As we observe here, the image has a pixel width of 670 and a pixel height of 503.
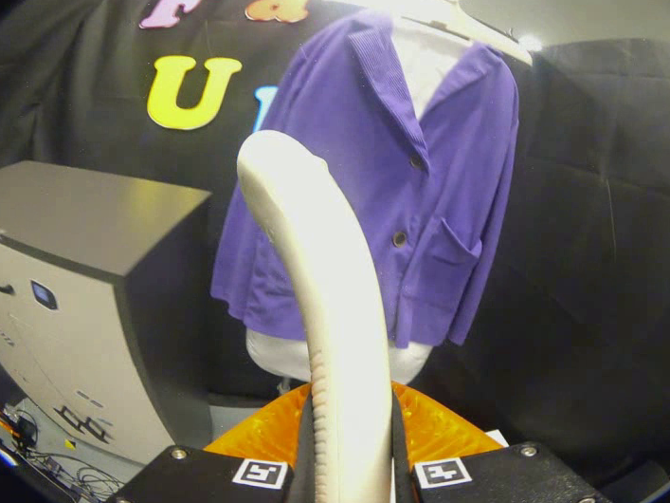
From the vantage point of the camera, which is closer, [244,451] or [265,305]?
[244,451]

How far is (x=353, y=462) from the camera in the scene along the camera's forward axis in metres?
0.08

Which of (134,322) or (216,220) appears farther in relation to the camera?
(216,220)

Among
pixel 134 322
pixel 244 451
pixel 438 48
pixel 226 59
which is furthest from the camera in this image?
pixel 226 59

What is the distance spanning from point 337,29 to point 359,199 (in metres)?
0.30

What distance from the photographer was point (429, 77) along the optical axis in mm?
357

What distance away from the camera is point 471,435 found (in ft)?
0.26

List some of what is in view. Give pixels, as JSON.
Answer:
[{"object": "black booth wall", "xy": [638, 212]}, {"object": "white hanger", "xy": [443, 8]}, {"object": "pale torso form", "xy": [297, 359]}]

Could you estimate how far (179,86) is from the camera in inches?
24.67

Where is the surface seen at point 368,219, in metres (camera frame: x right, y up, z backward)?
(0.046, 0.050, -0.421)

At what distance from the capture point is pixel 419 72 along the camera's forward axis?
0.35 metres

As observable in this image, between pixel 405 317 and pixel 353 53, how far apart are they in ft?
1.49

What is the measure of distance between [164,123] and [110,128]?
0.19 m

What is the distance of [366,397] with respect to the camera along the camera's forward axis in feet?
0.31

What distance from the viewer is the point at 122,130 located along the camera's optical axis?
0.64 m

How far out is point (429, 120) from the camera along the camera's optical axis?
1.247 ft

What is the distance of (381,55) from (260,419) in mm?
446

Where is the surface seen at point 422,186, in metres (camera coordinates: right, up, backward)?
(0.122, 0.105, -0.410)
